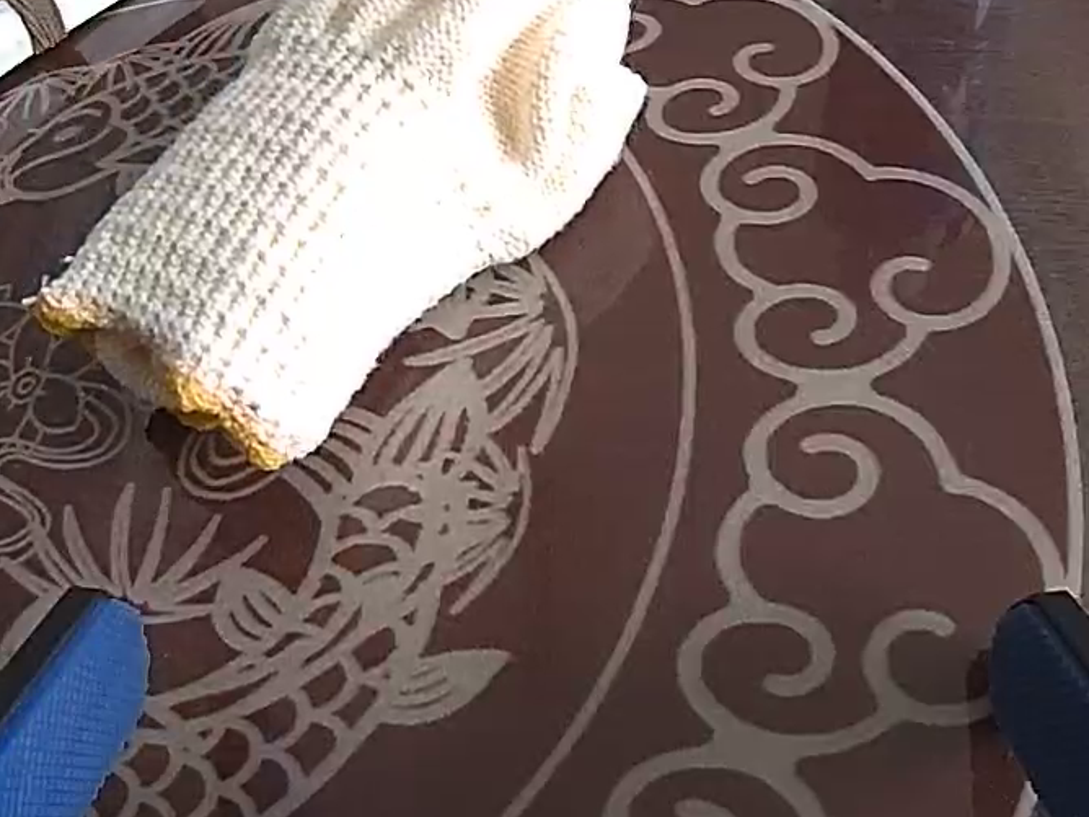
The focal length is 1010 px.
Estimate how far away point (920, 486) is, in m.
0.130
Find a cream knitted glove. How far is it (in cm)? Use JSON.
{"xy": [431, 98], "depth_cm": 14.1}
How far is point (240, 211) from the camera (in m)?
0.132
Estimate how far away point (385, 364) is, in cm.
15.7
